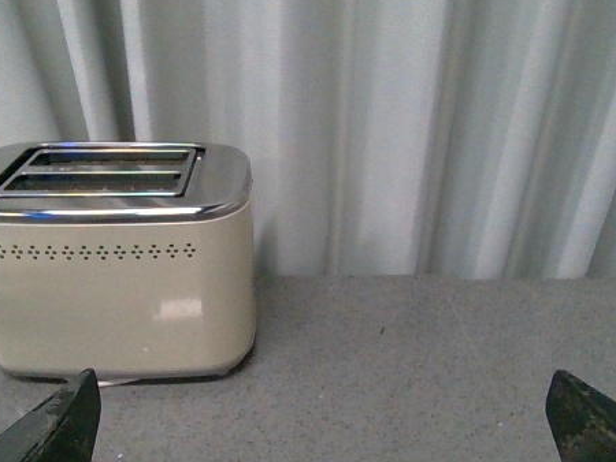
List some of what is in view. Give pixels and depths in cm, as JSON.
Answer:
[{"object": "grey curtain", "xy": [445, 92], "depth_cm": 59.6}, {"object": "toaster", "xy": [104, 271], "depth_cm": 41.9}]

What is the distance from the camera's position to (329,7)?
559mm

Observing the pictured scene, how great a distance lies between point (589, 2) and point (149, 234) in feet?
1.587

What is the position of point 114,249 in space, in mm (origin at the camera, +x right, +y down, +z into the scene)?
(-149, 14, 410)

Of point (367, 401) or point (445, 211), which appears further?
point (445, 211)

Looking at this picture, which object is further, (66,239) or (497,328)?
(497,328)

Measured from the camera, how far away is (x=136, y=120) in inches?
22.75

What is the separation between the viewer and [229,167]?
48.3 cm

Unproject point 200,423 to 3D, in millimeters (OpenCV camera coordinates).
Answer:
(-92, 165, 452)

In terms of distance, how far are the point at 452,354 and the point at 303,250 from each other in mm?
222

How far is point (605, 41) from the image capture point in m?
0.593

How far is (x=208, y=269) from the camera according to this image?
0.432 metres

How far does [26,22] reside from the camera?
21.23 inches

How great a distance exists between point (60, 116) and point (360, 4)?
33.9cm

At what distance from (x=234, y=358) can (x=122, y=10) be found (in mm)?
352

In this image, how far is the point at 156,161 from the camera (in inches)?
19.51

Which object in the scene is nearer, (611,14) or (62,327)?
(62,327)

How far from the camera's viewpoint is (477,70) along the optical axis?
610mm
